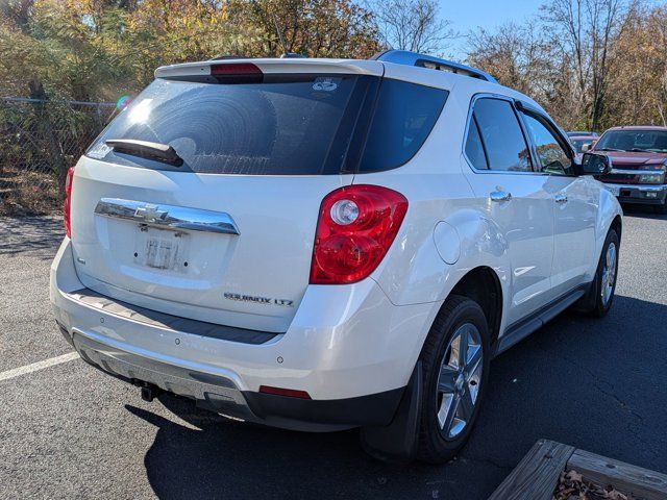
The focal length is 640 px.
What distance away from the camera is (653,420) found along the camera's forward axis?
3.71 m

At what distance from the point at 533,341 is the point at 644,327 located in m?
1.21

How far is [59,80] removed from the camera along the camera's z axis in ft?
36.6

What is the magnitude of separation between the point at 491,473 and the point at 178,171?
2.02 meters

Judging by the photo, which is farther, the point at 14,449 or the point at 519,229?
the point at 519,229

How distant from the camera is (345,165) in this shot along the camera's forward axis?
2574 mm

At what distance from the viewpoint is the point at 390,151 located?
8.96 ft

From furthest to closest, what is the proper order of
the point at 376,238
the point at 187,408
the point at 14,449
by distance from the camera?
the point at 187,408, the point at 14,449, the point at 376,238

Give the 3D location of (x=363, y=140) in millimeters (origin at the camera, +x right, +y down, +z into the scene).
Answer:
(122, -451, 2639)

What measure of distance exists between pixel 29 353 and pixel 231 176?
245cm

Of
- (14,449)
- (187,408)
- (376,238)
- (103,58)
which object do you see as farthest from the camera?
(103,58)

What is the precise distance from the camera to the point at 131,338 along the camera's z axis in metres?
2.72

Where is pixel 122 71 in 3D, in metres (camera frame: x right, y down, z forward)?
(-3.99, -3.38, 12.16)

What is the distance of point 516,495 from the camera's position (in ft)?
8.68

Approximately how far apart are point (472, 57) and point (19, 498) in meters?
39.1

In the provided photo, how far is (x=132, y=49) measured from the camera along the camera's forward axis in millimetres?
12727

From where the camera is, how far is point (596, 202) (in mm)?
5199

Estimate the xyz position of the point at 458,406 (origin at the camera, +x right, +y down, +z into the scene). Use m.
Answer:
(0.62, 0.78, 3.18)

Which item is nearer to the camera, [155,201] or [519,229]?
[155,201]

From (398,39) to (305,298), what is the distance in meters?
26.1

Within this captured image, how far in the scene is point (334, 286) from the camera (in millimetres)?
2457

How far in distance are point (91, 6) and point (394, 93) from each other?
1497 cm

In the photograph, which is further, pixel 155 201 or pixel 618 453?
pixel 618 453
